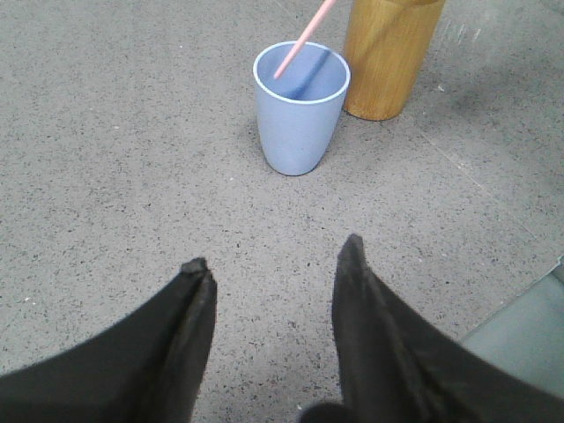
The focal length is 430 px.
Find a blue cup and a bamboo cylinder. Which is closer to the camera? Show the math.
Blue cup: pixel (300, 103), depth: about 32.6 cm
Bamboo cylinder: pixel (390, 31), depth: about 38.8 cm
Compare the depths: 32.6 < 38.8
Closer to the camera: blue cup
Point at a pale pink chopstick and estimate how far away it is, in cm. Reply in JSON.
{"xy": [285, 63], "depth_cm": 37.2}
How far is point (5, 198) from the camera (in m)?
0.39
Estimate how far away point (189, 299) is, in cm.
9.6
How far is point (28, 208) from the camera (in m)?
0.38
